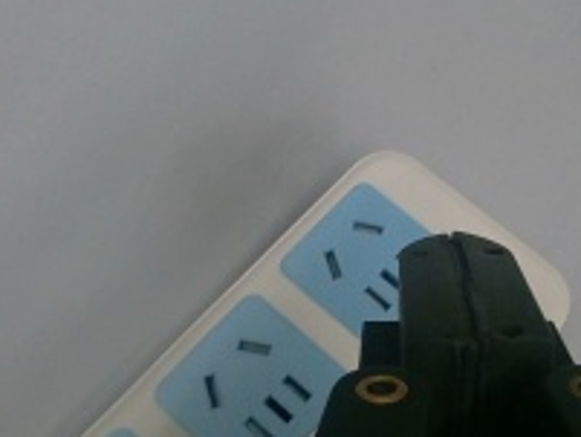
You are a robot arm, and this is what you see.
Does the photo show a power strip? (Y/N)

Y.

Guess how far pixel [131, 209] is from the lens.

20.3 centimeters.

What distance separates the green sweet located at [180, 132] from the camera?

No green sweet in view.

